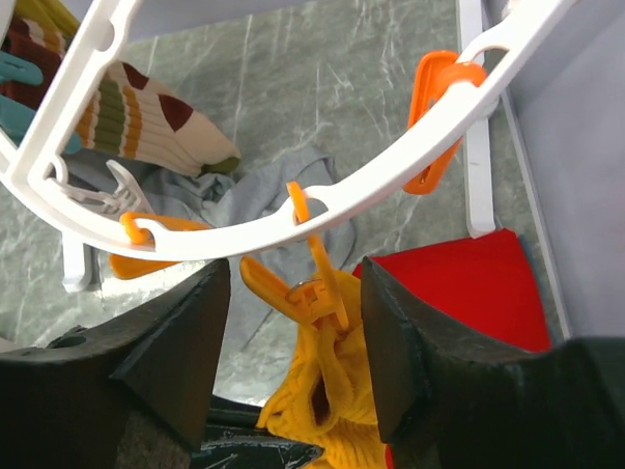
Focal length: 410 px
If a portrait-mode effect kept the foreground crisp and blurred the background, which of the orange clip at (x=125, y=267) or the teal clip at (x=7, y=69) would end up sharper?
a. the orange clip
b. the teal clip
a
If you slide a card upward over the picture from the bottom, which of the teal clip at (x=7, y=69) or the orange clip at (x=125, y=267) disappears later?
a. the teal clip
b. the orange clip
a
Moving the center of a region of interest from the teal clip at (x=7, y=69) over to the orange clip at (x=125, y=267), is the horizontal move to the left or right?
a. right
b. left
a
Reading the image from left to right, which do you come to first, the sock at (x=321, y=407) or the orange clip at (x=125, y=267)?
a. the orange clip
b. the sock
a
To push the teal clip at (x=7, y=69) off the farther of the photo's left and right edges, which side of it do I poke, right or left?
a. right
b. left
b
